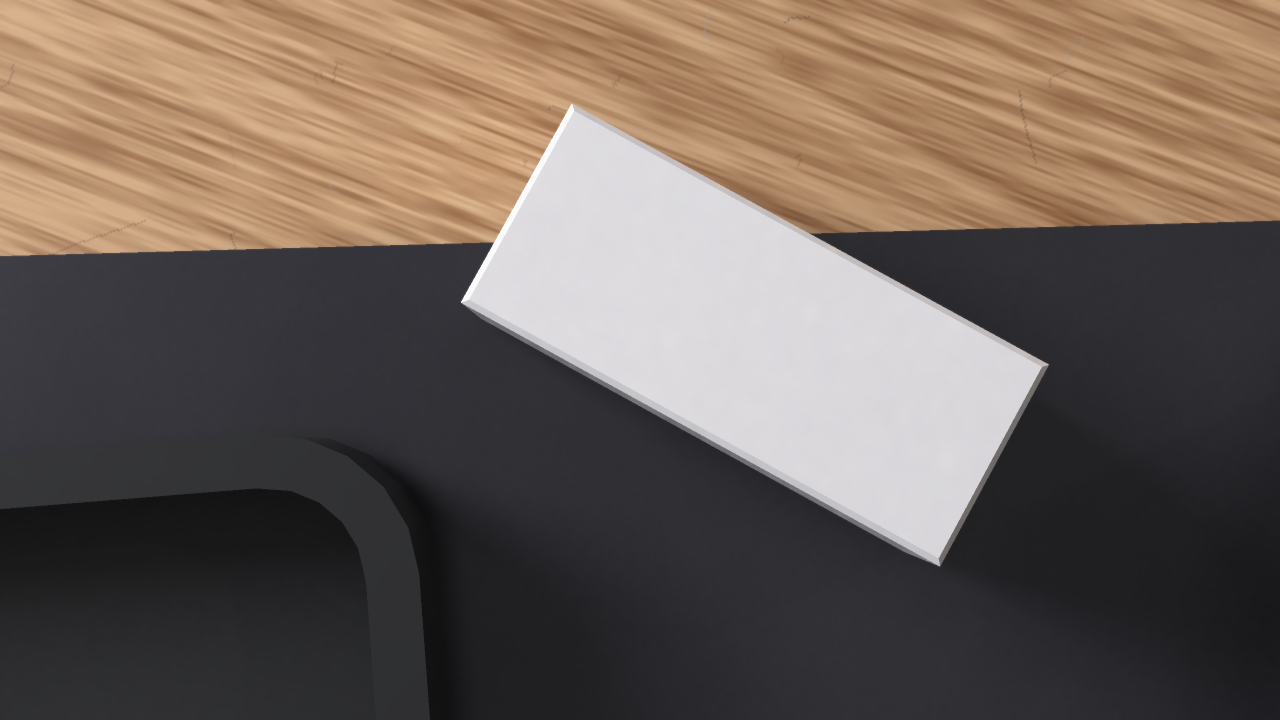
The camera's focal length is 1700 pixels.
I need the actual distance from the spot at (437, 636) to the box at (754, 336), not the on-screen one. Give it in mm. 64mm
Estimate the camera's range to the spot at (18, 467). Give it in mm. 224mm
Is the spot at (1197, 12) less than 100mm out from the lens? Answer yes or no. no
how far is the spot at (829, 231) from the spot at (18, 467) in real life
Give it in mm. 117mm
